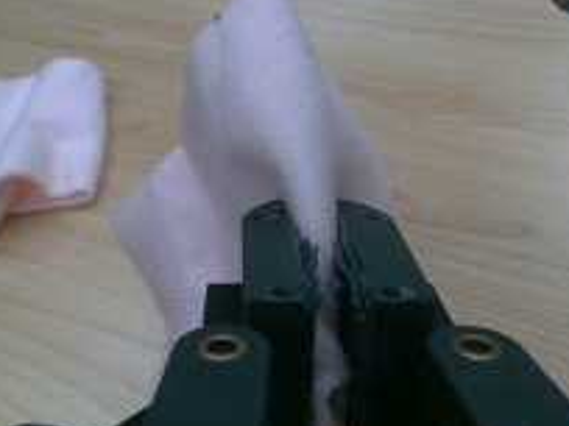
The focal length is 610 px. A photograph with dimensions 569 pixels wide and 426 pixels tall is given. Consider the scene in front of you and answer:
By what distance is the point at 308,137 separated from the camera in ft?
0.34

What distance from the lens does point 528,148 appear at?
0.808ft

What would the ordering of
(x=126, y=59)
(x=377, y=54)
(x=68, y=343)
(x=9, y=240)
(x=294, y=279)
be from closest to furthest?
(x=294, y=279)
(x=68, y=343)
(x=9, y=240)
(x=377, y=54)
(x=126, y=59)

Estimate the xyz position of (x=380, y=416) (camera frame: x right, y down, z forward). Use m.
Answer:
(0.012, 0.026, 0.078)

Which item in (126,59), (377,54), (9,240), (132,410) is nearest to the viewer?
(132,410)

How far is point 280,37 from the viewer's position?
0.370 ft

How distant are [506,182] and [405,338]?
17.7cm

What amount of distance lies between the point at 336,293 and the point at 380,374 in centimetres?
1.7

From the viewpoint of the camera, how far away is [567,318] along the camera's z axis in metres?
0.20

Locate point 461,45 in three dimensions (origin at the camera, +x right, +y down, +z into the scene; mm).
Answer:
(86, -81, 297)

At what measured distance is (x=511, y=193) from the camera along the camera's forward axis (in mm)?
232

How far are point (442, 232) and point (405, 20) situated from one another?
0.463ft

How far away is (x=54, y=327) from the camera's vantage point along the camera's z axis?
21.9cm

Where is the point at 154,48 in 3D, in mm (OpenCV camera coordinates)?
(-72, -91, 333)

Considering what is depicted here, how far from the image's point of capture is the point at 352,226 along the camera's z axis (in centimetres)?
9.6

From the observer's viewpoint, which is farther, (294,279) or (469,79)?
(469,79)

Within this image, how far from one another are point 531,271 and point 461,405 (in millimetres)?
161

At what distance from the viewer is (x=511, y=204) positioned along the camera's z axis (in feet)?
0.75

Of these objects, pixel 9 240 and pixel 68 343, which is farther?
pixel 9 240

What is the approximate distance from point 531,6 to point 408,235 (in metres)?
0.16

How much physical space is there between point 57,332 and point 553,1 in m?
0.29

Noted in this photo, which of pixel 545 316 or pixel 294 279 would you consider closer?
pixel 294 279

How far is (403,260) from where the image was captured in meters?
0.09
